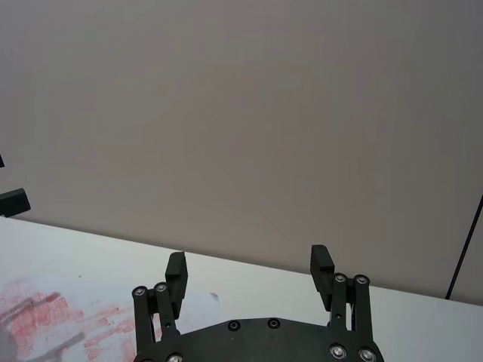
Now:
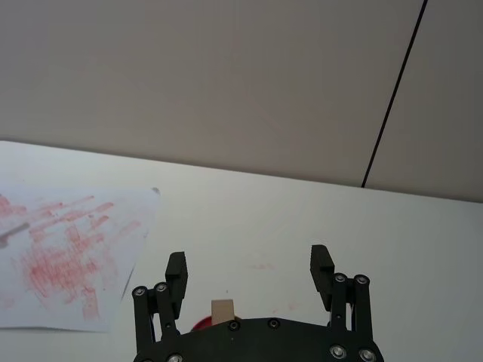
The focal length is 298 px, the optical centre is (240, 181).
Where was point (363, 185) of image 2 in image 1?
[447, 297]
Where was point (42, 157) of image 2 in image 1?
[101, 250]
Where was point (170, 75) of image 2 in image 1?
[235, 177]
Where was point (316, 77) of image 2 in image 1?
[391, 183]
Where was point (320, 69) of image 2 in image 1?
[396, 175]
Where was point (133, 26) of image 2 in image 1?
[204, 133]
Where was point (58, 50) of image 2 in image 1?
[130, 151]
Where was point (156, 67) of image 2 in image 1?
[222, 169]
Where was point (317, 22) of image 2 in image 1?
[393, 131]
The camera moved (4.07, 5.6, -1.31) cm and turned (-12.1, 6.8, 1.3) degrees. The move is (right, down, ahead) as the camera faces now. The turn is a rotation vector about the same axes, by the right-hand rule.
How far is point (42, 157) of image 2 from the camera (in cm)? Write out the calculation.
In image 1: (101, 250)
Lens distortion: small
Corrected for the turn = (101, 250) rotated by (12.1, -6.8, -1.3) degrees = (61, 192)
Parallax in y = 192 - 157 = 35 px
Pixels from centre = 192 - 181 = 11 px
Depth = (focal length × move down - pixels from centre × move ahead) / parallax = (298 × 5.6 - 11 × (-1.31)) / 35 = (1668.8 - (-14.41)) / 35 = 1683.21 / 35 = 48.1 cm
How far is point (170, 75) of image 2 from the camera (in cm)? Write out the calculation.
In image 1: (235, 177)
Lens distortion: small
Corrected for the turn = (235, 177) rotated by (12.1, -6.8, -1.3) degrees = (198, 113)
Parallax in y = 113 - 75 = 38 px
Pixels from centre = 113 - 181 = -68 px
Depth = (focal length × move down - pixels from centre × move ahead) / parallax = (298 × 5.6 - (-68) × (-1.31)) / 38 = (1668.8 - 89.08) / 38 = 1579.72 / 38 = 41.6 cm
